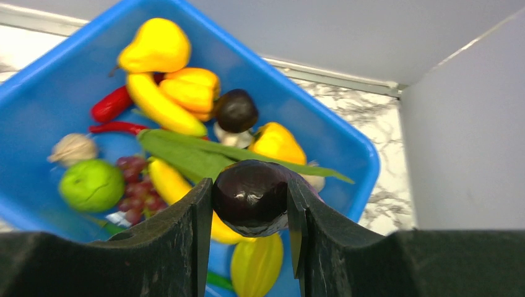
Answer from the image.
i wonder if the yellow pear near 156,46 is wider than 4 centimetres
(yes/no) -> yes
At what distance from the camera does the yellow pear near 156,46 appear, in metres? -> About 0.335 metres.
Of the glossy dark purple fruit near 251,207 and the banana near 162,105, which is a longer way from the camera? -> It's the banana.
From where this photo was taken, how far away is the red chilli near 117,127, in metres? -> Roughly 0.380 metres.
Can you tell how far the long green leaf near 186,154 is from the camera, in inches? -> Roughly 13.1 inches from the viewpoint.
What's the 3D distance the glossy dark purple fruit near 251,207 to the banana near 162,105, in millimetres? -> Roughly 270 millimetres in a straight line.
